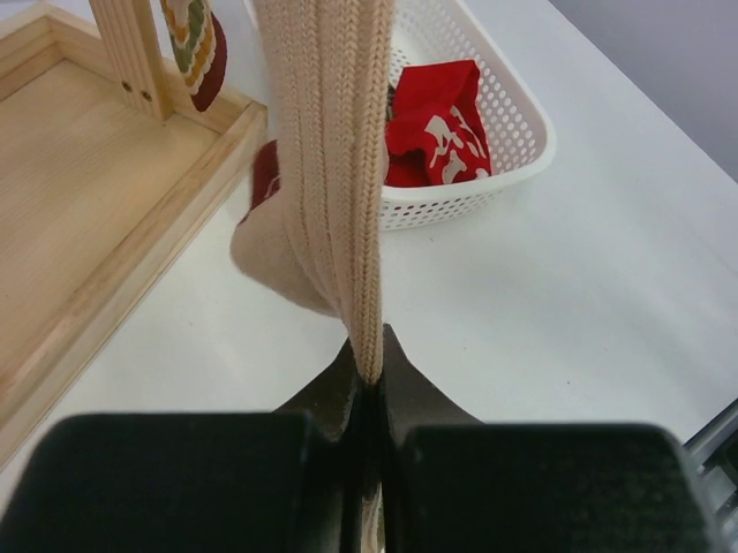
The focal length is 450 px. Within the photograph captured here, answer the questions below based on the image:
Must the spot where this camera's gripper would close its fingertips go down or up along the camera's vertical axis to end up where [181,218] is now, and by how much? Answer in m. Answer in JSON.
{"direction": "up", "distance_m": 0.065}

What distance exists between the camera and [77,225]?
0.362 m

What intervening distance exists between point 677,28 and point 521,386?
0.597m

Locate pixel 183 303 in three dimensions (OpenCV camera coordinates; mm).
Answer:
(-151, 19, 355)

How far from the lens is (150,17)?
0.355 metres

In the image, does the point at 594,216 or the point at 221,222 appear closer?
the point at 221,222

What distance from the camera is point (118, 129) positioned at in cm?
41.6

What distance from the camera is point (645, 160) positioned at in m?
0.573

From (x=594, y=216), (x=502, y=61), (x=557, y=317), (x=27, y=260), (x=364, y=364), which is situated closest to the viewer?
(x=364, y=364)

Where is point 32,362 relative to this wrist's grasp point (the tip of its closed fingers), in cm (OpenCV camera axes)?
(-20.1, 3.1, 11.5)

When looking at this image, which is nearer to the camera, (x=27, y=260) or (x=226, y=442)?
(x=226, y=442)

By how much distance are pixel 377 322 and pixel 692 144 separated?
70.2cm

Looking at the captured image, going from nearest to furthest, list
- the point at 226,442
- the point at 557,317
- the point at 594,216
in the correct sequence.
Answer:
1. the point at 226,442
2. the point at 557,317
3. the point at 594,216

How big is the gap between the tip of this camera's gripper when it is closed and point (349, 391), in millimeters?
58

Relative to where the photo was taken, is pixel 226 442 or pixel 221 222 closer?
pixel 226 442

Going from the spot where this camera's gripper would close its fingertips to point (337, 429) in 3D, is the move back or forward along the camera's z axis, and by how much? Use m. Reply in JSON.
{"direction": "back", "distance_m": 0.079}

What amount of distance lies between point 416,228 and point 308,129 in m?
0.356

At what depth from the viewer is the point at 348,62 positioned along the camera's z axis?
76 millimetres

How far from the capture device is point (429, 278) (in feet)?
1.364

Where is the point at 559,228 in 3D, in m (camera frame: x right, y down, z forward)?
(0.198, -0.054, 0.482)

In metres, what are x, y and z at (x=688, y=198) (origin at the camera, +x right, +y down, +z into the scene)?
(0.390, -0.100, 0.554)

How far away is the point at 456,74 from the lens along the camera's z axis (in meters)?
0.473

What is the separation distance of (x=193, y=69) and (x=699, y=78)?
2.236ft

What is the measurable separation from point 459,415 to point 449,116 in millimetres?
410

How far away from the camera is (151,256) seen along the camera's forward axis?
0.330m

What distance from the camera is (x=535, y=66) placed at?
0.625m

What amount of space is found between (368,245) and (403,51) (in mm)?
555
